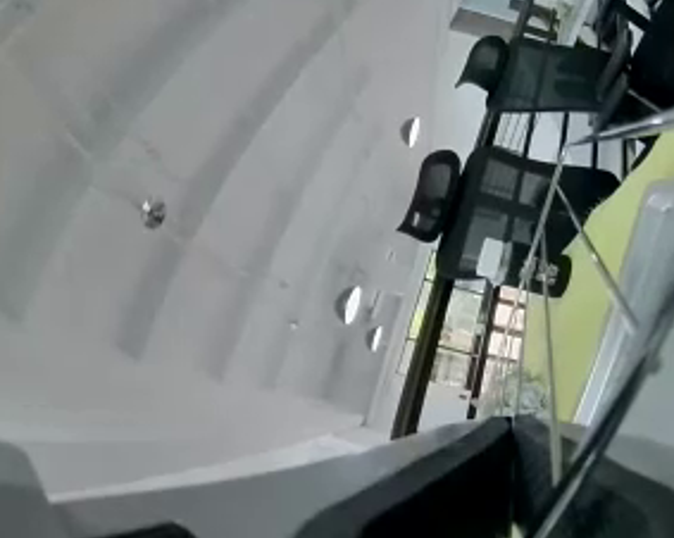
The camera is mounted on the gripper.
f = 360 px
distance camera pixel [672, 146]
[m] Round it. About 0.25 metres.
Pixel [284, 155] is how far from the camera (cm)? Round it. The depth is 478 centimetres.
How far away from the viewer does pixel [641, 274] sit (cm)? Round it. Approximately 26 centimetres.
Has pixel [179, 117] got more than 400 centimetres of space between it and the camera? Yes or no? no
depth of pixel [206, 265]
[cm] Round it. 419 centimetres.
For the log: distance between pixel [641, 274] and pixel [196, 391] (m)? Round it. Just about 4.75 metres.
